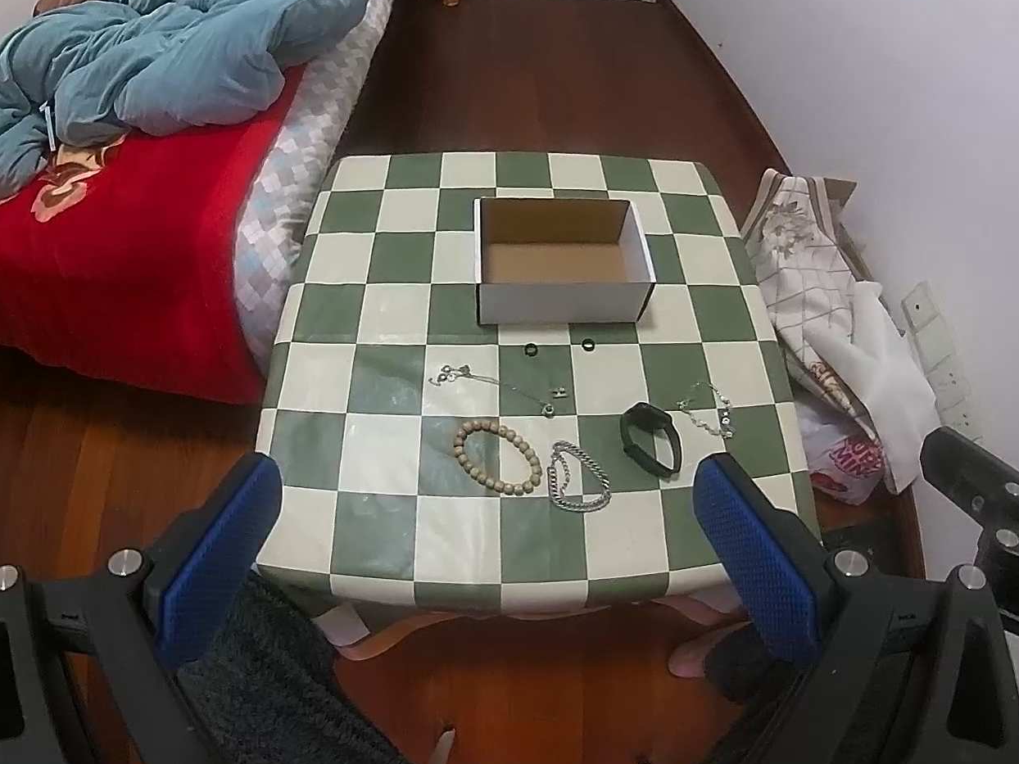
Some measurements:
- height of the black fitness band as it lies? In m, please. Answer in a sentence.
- The black fitness band stands 0.032 m high.
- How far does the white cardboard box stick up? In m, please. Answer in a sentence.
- The white cardboard box rises 0.073 m from the table.
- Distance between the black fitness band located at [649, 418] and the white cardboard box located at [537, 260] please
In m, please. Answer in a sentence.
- The 3D distance between the black fitness band located at [649, 418] and the white cardboard box located at [537, 260] comes to 0.233 m.
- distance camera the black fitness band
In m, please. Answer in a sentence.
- The black fitness band is at a depth of 0.465 m.
